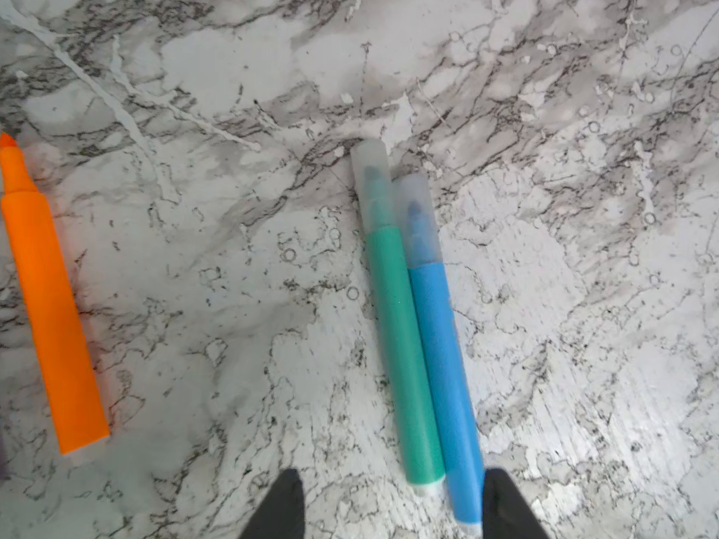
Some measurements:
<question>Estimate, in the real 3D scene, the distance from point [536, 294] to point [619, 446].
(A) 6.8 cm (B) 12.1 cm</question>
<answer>A</answer>
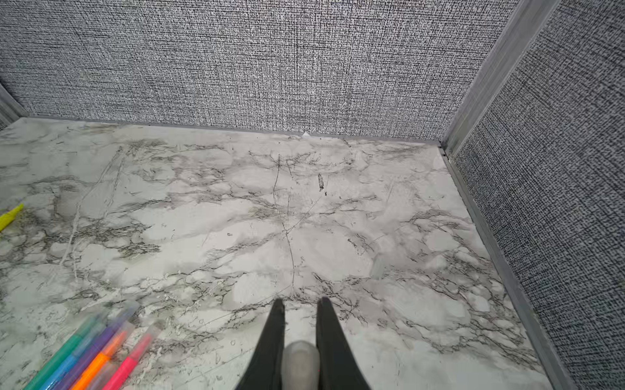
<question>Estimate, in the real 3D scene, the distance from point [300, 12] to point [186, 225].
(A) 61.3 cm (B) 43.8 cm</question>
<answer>B</answer>
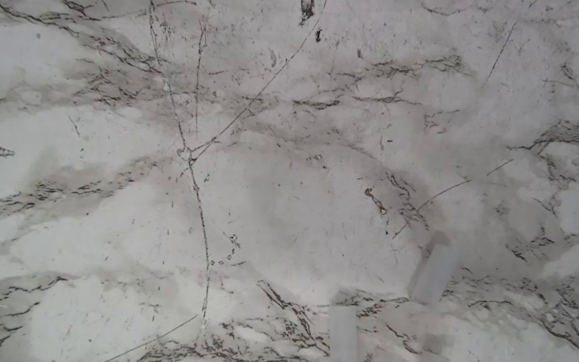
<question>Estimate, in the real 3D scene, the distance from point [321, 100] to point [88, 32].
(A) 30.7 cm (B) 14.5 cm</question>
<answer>B</answer>
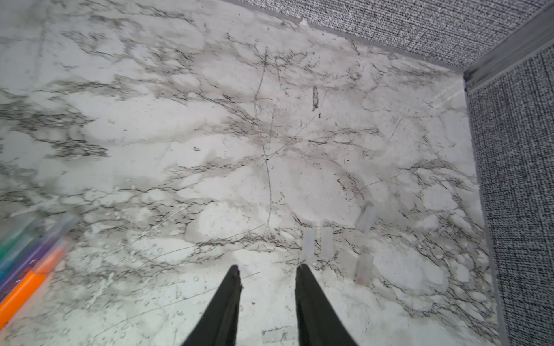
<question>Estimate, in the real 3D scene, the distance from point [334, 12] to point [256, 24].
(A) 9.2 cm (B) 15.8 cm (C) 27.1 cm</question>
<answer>B</answer>
